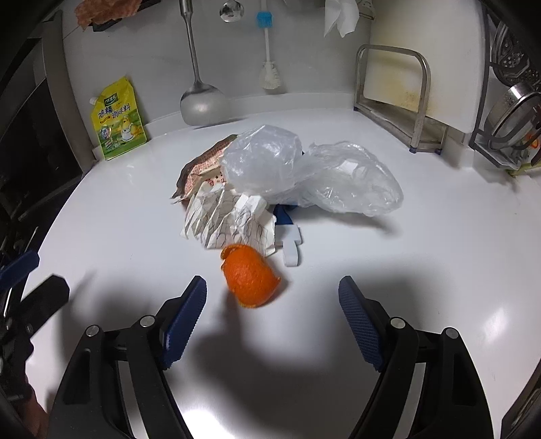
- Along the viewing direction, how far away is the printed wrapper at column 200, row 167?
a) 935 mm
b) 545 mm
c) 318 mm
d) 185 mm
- d
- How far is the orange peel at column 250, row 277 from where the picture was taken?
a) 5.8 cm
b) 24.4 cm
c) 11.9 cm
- c
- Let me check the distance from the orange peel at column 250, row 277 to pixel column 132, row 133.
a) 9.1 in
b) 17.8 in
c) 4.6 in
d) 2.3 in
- b
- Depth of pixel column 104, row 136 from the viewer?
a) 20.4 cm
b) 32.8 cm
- b
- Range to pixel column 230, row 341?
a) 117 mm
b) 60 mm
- a
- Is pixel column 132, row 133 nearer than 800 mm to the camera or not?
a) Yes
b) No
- a
